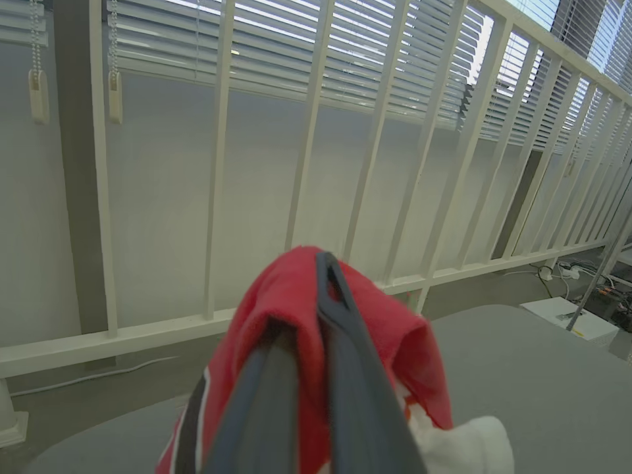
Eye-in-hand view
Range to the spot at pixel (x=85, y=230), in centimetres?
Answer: Around 67.0 cm.
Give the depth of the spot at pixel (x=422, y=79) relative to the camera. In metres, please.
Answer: Somewhere near 0.787 m.
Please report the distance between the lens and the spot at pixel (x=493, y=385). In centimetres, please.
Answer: The depth is 49.3 cm.
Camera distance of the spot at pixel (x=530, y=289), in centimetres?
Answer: The camera is 158.8 cm from the spot at pixel (x=530, y=289).
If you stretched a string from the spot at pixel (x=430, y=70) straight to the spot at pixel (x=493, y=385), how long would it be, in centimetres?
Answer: About 69.8 cm.
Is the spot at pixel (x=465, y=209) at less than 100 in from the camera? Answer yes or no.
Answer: yes
